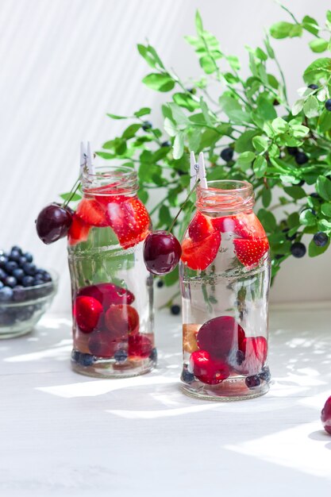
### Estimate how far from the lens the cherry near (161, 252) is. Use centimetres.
About 81.4 cm

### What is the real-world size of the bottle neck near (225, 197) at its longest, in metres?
About 0.034 m

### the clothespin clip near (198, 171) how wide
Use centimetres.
About 0.9 cm

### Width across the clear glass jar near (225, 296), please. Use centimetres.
About 5.1 cm

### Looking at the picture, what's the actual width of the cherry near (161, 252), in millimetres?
About 22 mm

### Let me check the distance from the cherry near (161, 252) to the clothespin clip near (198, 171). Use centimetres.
About 6.0 cm

